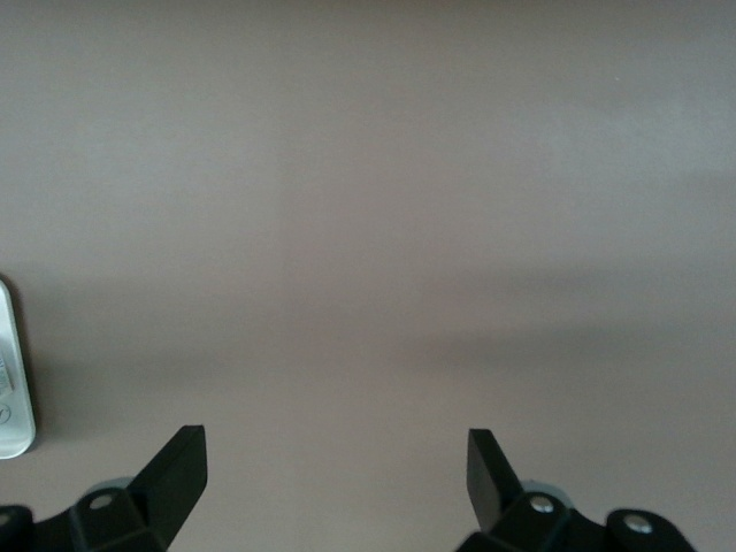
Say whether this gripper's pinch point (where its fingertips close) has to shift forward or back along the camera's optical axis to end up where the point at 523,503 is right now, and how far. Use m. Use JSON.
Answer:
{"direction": "back", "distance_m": 0.058}

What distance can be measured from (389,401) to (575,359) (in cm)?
21.9

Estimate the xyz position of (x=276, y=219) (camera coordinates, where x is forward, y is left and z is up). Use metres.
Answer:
(0.476, 0.101, 0.063)

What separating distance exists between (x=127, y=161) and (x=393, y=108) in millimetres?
285

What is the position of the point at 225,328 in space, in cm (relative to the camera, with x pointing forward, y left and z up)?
(49.6, 16.2, -5.6)

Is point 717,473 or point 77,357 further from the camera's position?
point 717,473

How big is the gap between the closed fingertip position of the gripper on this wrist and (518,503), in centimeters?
7.4

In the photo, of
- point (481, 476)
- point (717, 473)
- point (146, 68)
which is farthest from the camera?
point (717, 473)

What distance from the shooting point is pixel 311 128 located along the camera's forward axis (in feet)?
1.513

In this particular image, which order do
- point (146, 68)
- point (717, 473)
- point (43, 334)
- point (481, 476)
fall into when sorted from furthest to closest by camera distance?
point (717, 473) → point (43, 334) → point (146, 68) → point (481, 476)

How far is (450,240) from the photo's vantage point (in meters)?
0.483

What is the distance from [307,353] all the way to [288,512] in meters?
0.204

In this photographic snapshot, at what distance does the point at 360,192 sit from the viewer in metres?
0.473

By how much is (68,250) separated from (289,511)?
15.44 inches

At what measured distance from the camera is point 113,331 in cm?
49.5

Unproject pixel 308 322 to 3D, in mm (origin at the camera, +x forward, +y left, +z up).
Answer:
(496, 69, -50)

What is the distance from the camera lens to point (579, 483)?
53.4 centimetres

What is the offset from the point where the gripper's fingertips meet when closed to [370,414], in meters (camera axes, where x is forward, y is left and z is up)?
(0.351, -0.011, -0.099)

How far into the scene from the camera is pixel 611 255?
0.487 meters

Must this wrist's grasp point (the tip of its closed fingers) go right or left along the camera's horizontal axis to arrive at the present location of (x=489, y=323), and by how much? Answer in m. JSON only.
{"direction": "right", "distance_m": 0.144}

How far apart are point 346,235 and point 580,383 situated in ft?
1.044

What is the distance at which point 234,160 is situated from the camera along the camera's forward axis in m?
0.465

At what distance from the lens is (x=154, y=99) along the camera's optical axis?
1.490ft

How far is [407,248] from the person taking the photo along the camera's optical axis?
1.586 feet

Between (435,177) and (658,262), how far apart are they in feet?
0.875

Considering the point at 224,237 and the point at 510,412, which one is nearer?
the point at 224,237

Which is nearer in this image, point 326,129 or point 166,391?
point 326,129
